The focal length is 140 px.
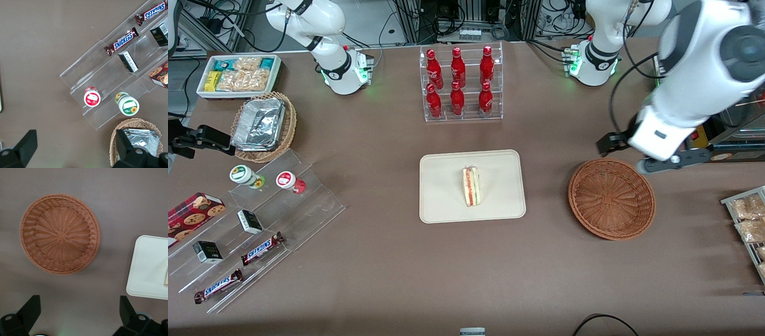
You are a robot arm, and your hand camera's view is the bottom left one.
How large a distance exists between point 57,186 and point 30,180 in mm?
99

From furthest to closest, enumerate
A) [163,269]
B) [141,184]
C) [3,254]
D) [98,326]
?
[98,326]
[3,254]
[163,269]
[141,184]

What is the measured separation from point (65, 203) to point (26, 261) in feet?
0.97

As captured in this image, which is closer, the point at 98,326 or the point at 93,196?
the point at 93,196

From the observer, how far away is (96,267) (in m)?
0.57

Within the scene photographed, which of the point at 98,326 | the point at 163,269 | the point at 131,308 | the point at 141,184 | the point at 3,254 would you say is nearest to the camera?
the point at 131,308

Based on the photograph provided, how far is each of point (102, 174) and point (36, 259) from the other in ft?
1.31

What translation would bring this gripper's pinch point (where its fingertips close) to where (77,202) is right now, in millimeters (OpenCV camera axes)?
(-17, -224, 300)

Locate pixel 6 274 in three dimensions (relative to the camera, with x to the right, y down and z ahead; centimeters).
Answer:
(-34.0, 9.8, 60.9)

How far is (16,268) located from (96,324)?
1.454ft

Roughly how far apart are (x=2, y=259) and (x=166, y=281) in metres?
0.70

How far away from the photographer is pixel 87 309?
24.42 inches

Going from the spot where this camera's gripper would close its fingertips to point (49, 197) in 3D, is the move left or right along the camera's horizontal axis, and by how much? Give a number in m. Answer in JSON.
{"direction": "left", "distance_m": 0.114}

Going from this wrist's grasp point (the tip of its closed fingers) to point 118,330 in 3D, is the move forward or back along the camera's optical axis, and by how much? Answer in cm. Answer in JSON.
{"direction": "back", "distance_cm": 8.2}

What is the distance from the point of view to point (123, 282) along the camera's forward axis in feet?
1.89

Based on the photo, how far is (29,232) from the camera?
1.739 ft

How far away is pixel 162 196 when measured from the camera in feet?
1.60

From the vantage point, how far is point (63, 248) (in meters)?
0.55

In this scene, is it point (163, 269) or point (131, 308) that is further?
point (163, 269)

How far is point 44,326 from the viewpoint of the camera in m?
0.66

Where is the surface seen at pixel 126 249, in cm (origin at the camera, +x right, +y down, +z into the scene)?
(17.4, -1.1, 54.3)

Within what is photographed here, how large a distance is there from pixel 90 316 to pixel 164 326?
1.951 feet

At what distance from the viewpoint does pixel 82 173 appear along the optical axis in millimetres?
493

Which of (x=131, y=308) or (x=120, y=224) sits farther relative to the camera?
(x=120, y=224)

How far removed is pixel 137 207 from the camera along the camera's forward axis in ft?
1.66

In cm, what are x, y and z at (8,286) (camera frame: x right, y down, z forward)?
(-33.7, 15.3, 62.2)

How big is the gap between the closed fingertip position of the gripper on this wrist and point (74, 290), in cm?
45.7
